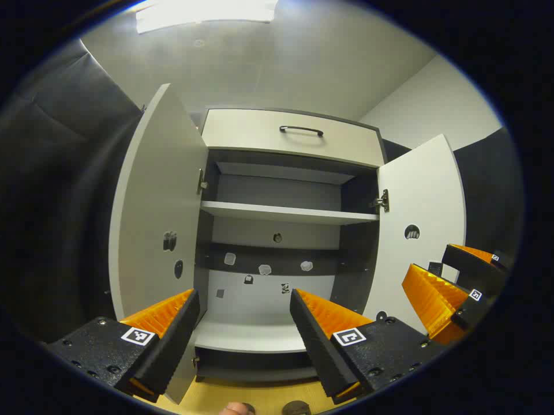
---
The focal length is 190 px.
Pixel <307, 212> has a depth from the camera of 397 mm.
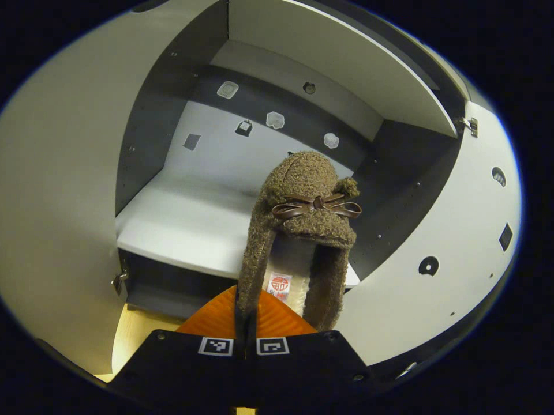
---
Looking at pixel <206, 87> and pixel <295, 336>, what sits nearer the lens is pixel <295, 336>.
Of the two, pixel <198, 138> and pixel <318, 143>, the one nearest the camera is pixel <198, 138>.
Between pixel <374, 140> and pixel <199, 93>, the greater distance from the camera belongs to pixel <374, 140>.
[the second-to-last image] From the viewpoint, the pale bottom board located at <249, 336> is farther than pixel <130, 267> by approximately 311 mm.
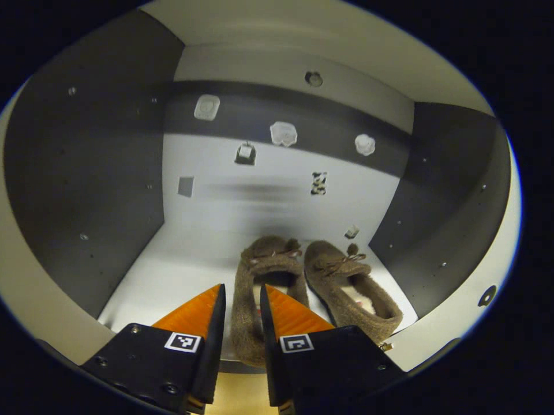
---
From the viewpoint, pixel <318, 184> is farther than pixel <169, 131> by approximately 81 mm.
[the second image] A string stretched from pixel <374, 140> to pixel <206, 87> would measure 318 mm.
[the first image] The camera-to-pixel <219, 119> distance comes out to 409 mm.
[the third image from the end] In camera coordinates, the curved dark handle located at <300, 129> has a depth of 429 mm.
